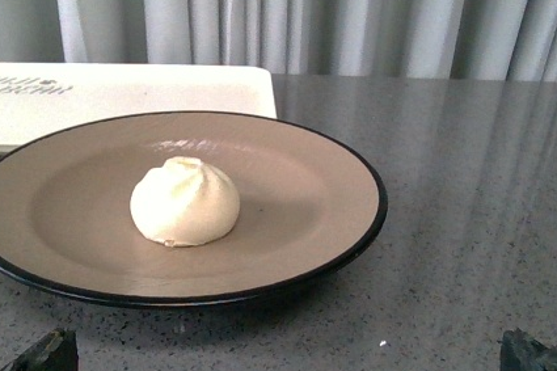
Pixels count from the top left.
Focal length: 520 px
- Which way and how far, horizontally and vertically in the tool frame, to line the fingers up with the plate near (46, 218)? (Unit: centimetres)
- 11.3 cm left, 7.0 cm down
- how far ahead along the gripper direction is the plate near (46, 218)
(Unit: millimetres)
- 176 mm
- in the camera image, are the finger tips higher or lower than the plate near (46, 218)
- lower
